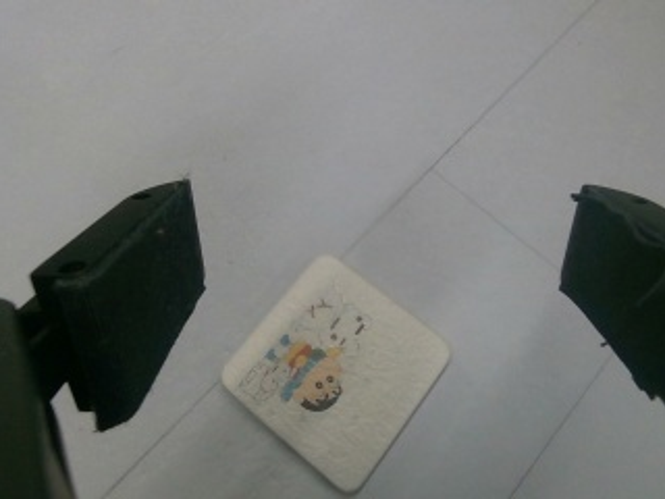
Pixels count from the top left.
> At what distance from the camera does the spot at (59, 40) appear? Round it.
Looks like 21 cm.
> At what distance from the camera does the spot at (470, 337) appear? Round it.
Looks like 15 cm.
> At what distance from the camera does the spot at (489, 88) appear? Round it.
Looks like 19 cm.
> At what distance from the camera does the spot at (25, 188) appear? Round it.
Looks like 18 cm.
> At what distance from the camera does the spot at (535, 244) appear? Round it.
Looks like 16 cm.
